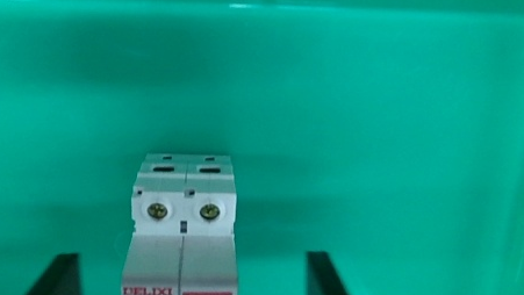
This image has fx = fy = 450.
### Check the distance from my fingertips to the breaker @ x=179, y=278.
About 2.7 cm

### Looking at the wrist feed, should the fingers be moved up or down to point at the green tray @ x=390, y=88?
Up

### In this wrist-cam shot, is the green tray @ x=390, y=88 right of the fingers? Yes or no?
Yes

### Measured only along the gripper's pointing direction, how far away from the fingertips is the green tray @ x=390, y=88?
About 3.1 cm

